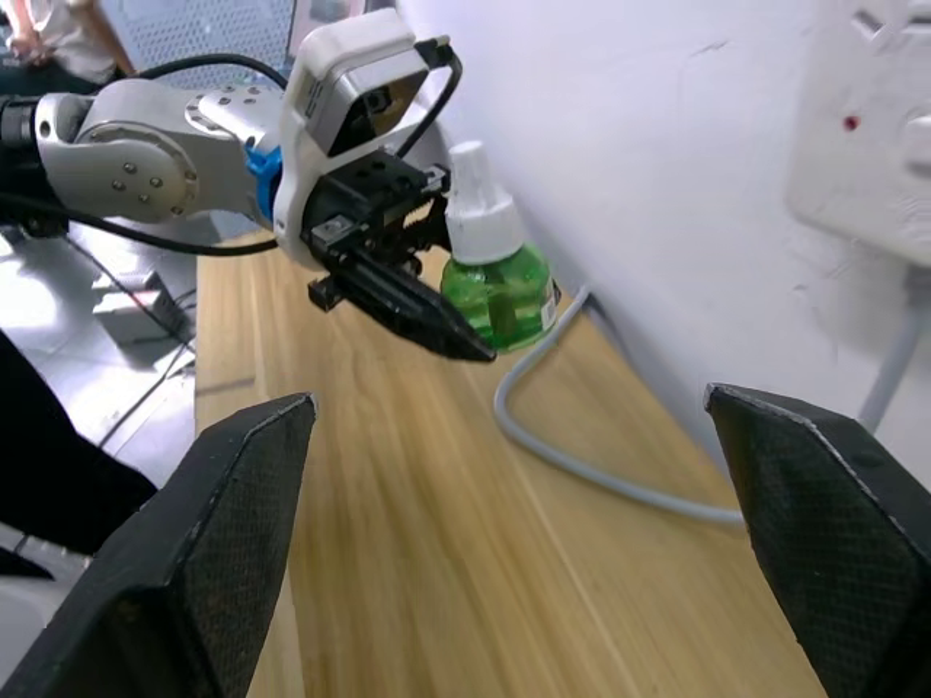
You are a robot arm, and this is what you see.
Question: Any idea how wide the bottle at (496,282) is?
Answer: 3.4 centimeters

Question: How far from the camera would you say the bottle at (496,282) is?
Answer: 21.3 centimeters

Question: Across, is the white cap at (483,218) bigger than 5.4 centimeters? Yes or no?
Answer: no

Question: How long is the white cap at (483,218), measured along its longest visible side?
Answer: 4.3 centimeters

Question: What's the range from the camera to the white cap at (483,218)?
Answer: 20.3 centimeters

